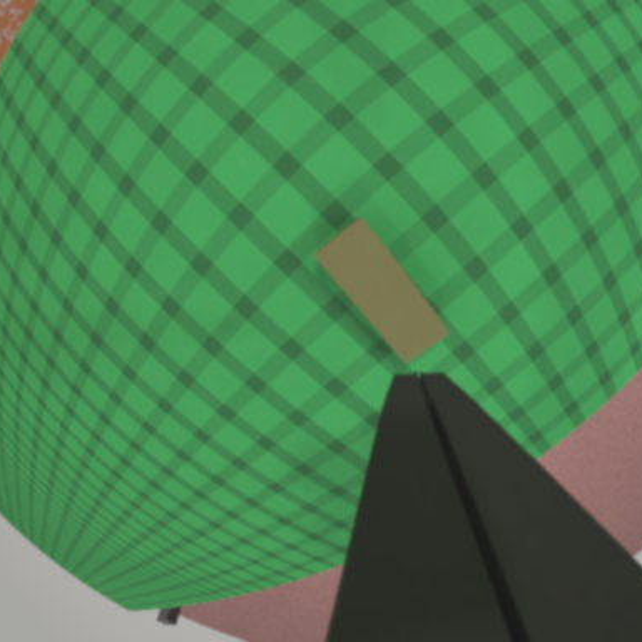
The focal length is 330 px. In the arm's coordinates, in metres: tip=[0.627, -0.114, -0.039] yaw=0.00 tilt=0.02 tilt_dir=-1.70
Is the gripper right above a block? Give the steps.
Block: pixel (382, 290)
Going straight down, the gripper lands at: (399, 321)
Error right in the picture ≈ -0.008 m
Error up in the picture ≈ 0.016 m
Picture right, in the arm's axes = (cos(yaw), sin(yaw)) = (cos(0.00), sin(0.00)) = (1.000, 0.000)
Picture up, in the arm's axes = (-sin(yaw), cos(yaw)) = (0.000, 1.000)
Move = error right × picture right + error up × picture up = -0.008 × (1.000, 0.000) + 0.016 × (0.000, 1.000) = (-0.008, 0.016) m
New position = tip + move = (0.627, -0.114) + (-0.008, 0.016) = (0.619, -0.098) m
Length of the move = √((-0.008)² + 0.016²) = 0.018 m
Lined up (within 0.02 m)? 0.018 < 0.02, so yes
